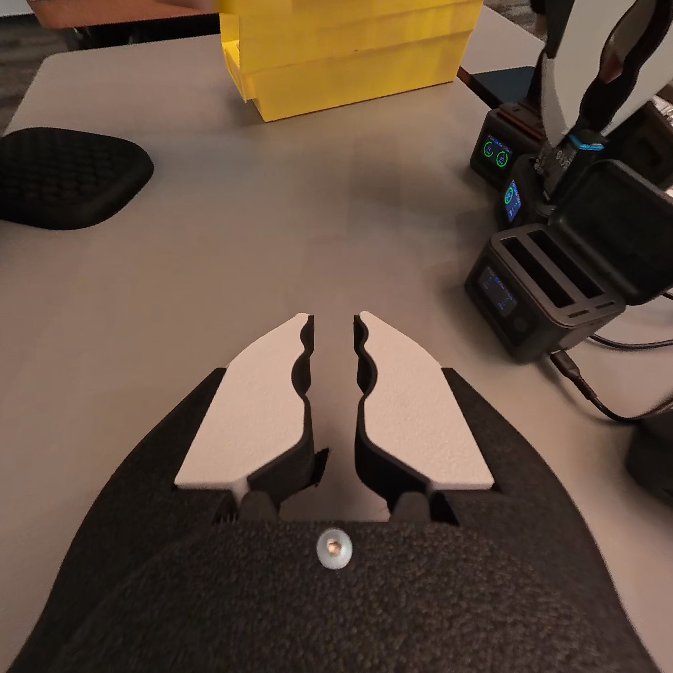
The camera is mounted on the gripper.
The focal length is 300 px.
Question: Along the viewing direction, how far away is the surface at (448, 11)?
Answer: 0.335 m

Question: At what distance from the camera does the surface at (670, 301) appear?
Answer: 0.226 m

Question: Where along the depth axis is the surface at (1, 642), counting from the camera?
Answer: 0.136 m

